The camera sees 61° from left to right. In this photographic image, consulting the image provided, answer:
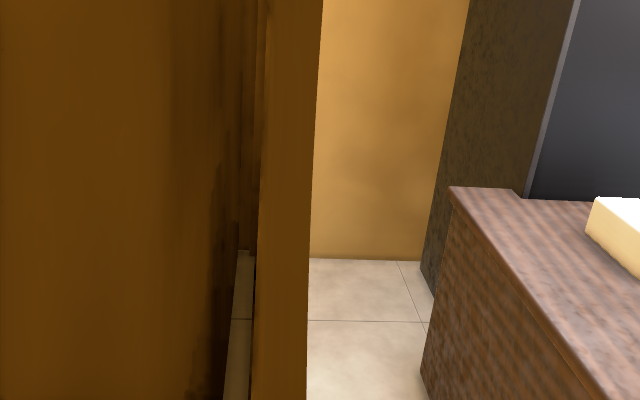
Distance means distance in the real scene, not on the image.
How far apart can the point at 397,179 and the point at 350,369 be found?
1.024 m

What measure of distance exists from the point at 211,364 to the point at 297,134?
1383 millimetres

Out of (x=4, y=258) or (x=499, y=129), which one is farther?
(x=499, y=129)

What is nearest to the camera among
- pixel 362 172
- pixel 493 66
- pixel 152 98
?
pixel 152 98

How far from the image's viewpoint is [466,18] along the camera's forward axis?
7.782ft

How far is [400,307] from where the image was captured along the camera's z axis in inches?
100.77

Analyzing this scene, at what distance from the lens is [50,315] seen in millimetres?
262

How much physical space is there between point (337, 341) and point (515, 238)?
3.364 feet

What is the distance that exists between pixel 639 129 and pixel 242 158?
1710mm

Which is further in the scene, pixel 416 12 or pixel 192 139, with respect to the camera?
pixel 416 12

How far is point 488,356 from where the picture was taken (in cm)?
152.4

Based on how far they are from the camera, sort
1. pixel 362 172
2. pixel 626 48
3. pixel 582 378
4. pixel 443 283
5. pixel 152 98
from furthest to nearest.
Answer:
pixel 362 172 → pixel 443 283 → pixel 626 48 → pixel 582 378 → pixel 152 98

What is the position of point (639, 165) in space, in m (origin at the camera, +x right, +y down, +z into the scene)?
(1.061, -0.115, 1.793)

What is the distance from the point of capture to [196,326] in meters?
0.938

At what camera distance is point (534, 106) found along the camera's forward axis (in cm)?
174.6

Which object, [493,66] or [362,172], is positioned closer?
[493,66]

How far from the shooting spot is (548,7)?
1.685 metres

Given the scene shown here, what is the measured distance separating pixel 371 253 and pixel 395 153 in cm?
57.9

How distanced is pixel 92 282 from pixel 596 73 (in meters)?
1.701

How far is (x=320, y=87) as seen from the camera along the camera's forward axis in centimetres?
252.1

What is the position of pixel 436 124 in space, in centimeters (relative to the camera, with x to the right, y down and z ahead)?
(57.1, -37.0, 264.6)

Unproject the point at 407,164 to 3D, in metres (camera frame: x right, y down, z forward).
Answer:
(0.441, -0.179, 2.722)

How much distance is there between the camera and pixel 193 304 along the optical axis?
877 millimetres
